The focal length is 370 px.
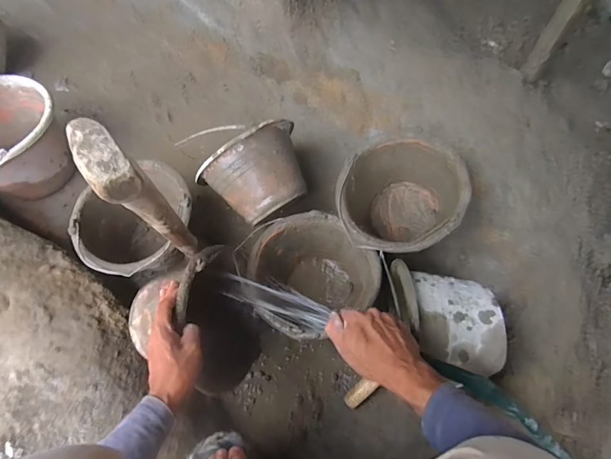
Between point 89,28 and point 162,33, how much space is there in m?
0.22

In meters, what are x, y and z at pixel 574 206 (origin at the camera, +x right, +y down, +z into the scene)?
(0.564, -0.048, 0.772)

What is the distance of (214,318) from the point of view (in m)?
0.79

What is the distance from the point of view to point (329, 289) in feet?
2.83

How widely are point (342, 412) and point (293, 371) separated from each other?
13.0cm

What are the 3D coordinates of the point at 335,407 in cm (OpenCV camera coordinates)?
(6.1, 36.3, 75.3)

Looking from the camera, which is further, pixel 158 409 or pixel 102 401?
pixel 102 401

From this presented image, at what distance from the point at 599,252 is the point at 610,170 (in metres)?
0.22

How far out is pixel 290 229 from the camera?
76.5cm

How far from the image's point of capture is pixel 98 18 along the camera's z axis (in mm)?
1157

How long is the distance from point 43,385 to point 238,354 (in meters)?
0.34

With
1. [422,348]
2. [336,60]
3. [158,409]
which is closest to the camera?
[158,409]

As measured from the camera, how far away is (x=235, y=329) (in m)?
0.78

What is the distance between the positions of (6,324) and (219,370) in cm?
38.1

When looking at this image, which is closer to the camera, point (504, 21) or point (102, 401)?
point (102, 401)

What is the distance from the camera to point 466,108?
83.4cm

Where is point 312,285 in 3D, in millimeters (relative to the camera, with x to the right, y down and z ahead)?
(18, 134, 874)

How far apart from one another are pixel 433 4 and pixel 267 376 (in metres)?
1.17

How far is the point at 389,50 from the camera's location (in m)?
0.91

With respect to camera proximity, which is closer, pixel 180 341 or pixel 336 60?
pixel 180 341

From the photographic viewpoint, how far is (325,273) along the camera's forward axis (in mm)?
871

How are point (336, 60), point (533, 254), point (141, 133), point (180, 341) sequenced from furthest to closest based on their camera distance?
point (141, 133), point (336, 60), point (533, 254), point (180, 341)

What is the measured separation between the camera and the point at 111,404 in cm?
61.1
